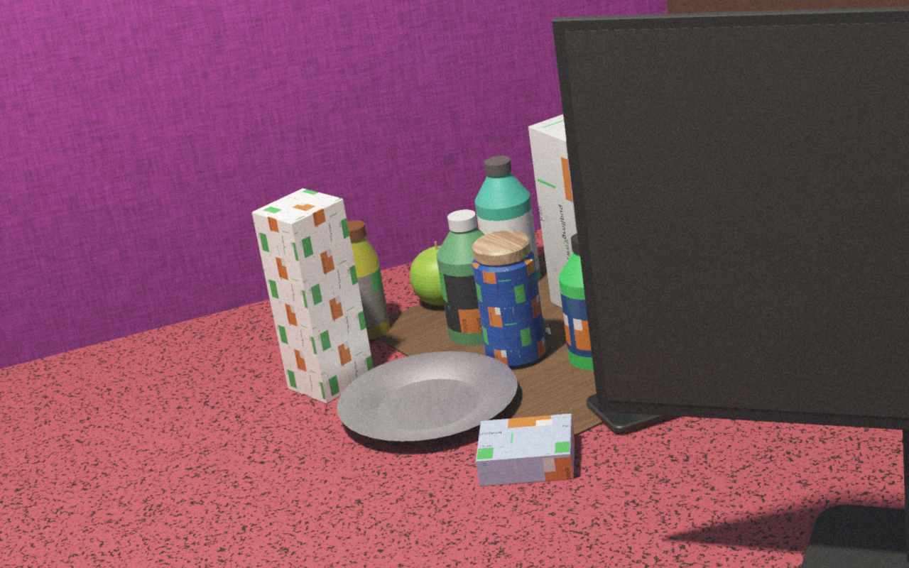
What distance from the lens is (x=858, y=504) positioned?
1.470 m

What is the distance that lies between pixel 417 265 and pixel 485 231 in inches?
3.44

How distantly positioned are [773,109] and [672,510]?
0.428 meters

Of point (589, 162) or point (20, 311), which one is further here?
point (20, 311)

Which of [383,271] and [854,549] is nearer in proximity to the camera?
[854,549]

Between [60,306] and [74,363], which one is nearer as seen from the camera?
[74,363]

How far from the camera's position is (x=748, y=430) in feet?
5.275

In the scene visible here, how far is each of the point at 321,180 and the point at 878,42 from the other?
113.1 centimetres

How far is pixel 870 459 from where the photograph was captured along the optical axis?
1532 mm

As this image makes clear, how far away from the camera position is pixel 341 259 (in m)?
1.748

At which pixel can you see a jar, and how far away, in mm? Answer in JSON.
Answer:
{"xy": [508, 298], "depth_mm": 1744}

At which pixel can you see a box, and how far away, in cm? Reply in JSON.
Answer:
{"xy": [313, 292], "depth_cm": 173.0}

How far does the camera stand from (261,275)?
7.318ft

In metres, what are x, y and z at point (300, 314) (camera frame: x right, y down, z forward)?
(-0.159, 0.031, 1.744)

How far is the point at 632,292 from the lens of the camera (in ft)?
4.387

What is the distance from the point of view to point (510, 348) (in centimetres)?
176.9

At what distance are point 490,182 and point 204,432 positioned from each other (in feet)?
1.430

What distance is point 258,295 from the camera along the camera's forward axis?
2.240m

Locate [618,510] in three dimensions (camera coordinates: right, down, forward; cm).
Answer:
(14.7, 20.3, 151.4)
